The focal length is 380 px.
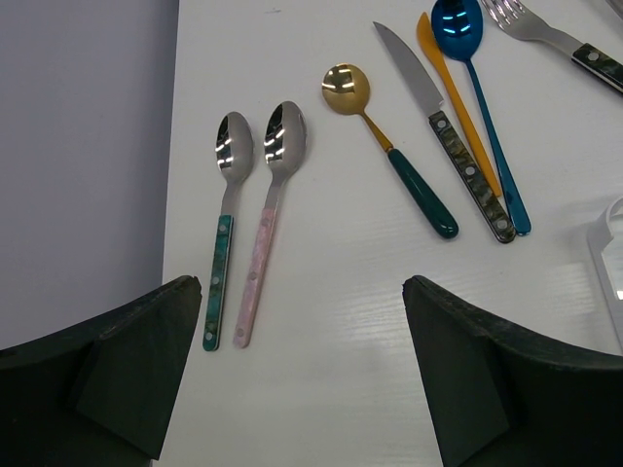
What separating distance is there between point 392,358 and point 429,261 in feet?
0.243

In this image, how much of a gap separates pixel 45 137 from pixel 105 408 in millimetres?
301

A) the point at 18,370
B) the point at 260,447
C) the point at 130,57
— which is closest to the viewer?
the point at 18,370

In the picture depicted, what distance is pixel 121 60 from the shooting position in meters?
0.396

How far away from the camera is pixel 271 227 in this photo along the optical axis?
0.323 metres

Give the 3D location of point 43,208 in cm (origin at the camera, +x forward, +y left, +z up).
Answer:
(29.4, 21.1, 2.4)

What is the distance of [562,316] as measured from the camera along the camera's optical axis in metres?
0.238

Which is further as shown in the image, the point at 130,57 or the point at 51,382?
the point at 130,57

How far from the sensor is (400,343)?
26.7 centimetres

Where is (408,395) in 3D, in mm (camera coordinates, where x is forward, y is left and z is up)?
(256, -63, -106)

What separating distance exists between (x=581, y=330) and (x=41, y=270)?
0.376 m

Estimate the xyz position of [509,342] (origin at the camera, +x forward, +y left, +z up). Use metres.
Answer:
(0.079, -0.041, -0.022)

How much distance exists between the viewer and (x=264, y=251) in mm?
317

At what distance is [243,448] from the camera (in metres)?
0.283

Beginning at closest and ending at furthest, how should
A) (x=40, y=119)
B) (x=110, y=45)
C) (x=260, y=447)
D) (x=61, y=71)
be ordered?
(x=260, y=447)
(x=40, y=119)
(x=61, y=71)
(x=110, y=45)

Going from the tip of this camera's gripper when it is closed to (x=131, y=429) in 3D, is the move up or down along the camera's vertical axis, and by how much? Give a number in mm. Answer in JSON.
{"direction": "down", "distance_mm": 33}

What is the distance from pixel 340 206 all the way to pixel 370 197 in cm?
2.6

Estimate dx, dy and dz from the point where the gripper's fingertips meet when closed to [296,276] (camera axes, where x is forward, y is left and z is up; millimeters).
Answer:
(159, 9, -14)

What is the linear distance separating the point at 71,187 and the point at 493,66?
362 mm

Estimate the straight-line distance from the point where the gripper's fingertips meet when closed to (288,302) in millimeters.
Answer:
160

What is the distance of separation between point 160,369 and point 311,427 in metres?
0.189

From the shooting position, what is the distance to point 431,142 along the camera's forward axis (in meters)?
0.302

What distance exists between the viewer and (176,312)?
5.05 inches

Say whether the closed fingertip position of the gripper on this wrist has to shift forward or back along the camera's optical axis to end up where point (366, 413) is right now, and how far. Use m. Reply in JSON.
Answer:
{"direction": "forward", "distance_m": 0.112}

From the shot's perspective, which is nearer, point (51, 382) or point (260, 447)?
point (51, 382)

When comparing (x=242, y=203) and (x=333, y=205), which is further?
(x=242, y=203)

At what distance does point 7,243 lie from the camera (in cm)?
26.4
